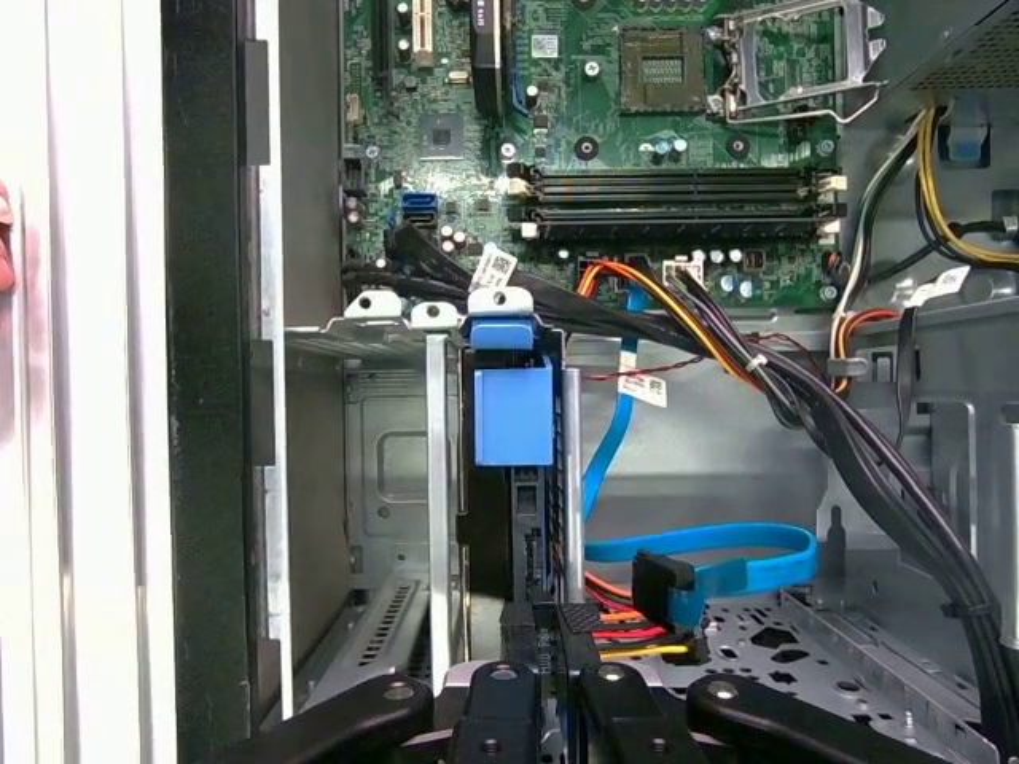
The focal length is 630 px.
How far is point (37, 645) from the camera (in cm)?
33.1
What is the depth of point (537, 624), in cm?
15.0
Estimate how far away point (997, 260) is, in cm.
27.3
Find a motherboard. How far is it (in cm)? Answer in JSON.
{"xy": [546, 131], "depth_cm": 31.3}
